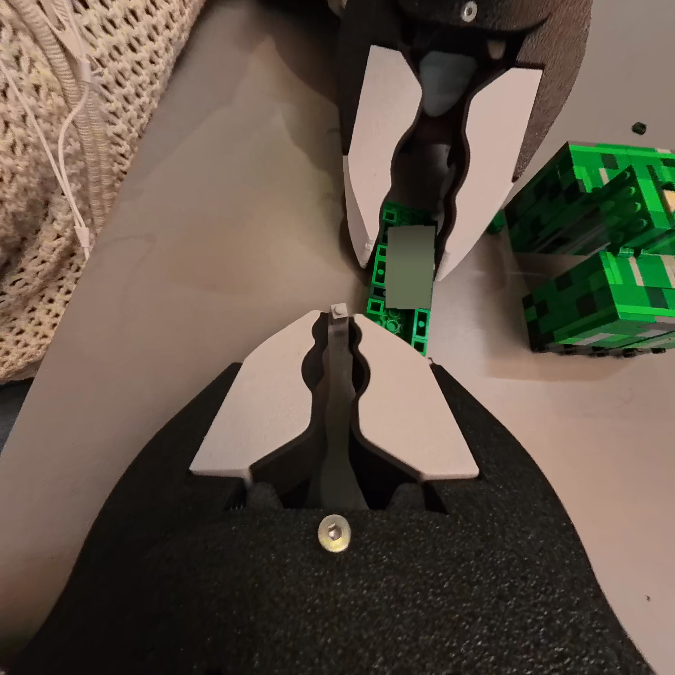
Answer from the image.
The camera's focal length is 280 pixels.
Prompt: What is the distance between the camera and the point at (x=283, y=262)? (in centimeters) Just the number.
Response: 16.3

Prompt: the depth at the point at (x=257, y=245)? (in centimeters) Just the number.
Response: 16.5

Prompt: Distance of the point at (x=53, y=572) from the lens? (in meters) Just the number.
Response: 0.113

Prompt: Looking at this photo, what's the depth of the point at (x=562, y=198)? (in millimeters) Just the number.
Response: 144

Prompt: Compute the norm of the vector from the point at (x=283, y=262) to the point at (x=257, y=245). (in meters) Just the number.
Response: 0.018

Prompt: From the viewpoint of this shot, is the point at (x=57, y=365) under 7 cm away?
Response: No.

